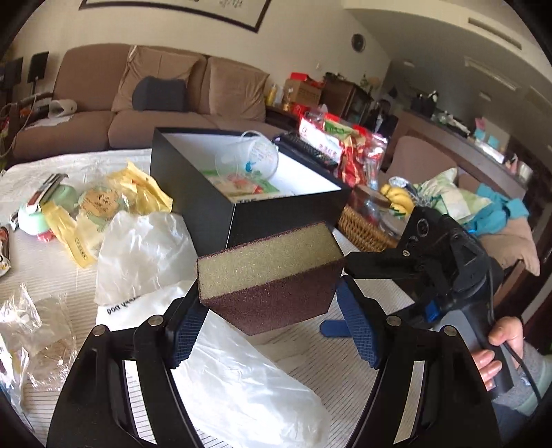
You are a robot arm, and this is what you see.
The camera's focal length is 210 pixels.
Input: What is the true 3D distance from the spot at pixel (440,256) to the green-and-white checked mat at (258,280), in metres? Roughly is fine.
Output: No green-and-white checked mat in view.
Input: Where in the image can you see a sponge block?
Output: (269,275)
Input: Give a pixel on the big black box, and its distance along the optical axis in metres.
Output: (206,203), 0.24m
